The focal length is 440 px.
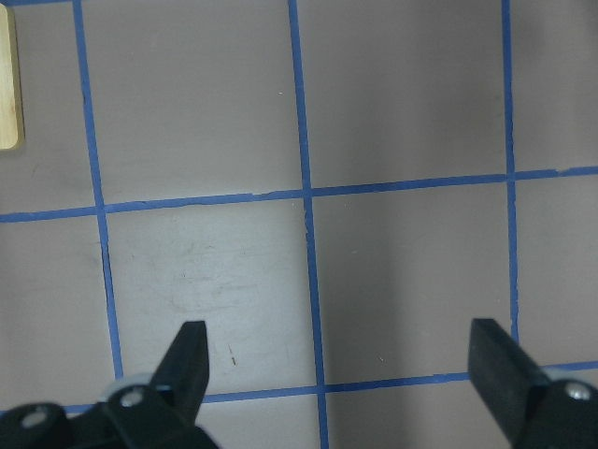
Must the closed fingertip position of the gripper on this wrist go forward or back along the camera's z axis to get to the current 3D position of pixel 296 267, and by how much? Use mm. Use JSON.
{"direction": "forward", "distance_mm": 356}

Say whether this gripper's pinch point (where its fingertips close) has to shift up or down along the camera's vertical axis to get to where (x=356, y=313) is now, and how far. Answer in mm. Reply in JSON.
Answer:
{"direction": "down", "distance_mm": 70}

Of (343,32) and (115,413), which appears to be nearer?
(115,413)

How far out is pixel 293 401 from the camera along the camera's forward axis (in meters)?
0.53

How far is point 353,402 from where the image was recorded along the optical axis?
53.3cm

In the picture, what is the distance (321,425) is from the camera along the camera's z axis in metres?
0.54

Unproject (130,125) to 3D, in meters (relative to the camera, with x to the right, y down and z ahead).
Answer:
(-0.199, -0.110, 0.494)

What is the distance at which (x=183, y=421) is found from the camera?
0.280 ft

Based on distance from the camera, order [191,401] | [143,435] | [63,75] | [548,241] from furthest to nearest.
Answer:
1. [548,241]
2. [63,75]
3. [191,401]
4. [143,435]

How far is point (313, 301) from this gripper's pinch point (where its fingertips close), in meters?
0.36

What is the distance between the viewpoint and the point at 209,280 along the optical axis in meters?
0.51

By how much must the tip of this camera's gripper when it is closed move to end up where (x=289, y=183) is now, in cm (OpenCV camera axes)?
(-3.1, -8.4, 34.5)

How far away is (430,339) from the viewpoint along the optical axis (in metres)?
0.53

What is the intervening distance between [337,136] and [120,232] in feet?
0.90

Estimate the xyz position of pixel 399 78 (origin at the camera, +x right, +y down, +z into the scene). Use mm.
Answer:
(105, -164, 495)

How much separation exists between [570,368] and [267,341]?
1.223ft

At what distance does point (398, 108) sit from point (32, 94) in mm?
413

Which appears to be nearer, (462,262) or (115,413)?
(115,413)

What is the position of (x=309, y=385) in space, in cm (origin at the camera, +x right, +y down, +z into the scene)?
(0.4, 19.7, 53.0)

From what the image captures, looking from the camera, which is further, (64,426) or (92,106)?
(92,106)

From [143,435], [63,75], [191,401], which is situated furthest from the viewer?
[63,75]

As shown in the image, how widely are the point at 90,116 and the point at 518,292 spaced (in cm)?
53.9

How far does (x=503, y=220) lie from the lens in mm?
514

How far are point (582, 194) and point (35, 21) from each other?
2.147ft

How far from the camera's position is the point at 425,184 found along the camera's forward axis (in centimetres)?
50.8

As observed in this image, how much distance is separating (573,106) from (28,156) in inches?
24.70

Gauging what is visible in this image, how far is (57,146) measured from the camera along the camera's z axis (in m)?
0.49
